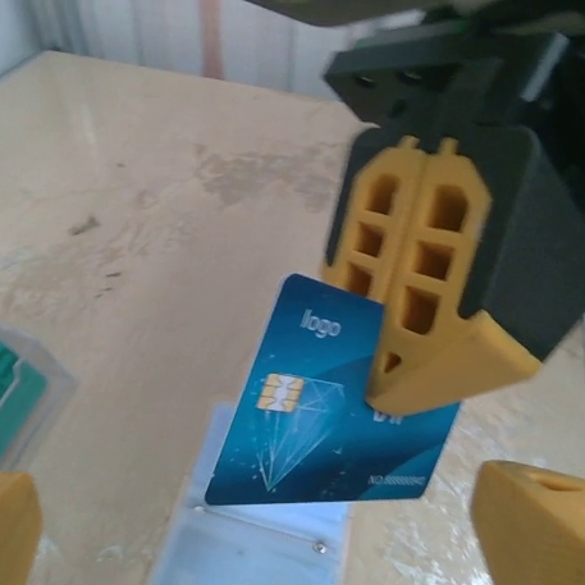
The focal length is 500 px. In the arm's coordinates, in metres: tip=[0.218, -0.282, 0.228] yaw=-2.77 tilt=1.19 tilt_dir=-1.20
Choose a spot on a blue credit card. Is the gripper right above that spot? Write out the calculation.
Blue credit card: pixel (306, 440)
Spot straight below the gripper: below the picture
Offset right in the picture: about 0.014 m
Offset up in the picture: about 0.018 m
Picture right, in the arm's axes = (cos(yaw), sin(yaw)) = (cos(-2.77), sin(-2.77)) = (-0.932, -0.363)
Picture up, in the arm's axes = (-sin(yaw), cos(yaw)) = (0.363, -0.932)
Move = offset right * picture right + offset up * picture up = 0.014 * (-0.932, -0.363) + 0.018 * (0.363, -0.932) = (-0.007, -0.022) m
Goal = tip + move = (0.218, -0.282) + (-0.007, -0.022) = (0.211, -0.304) m
Distance to move = sqrt((-0.007)^2 + (-0.022)^2) = 0.023 m
Lined up (within 0.02 m)? 0.023 >= 0.02, so no
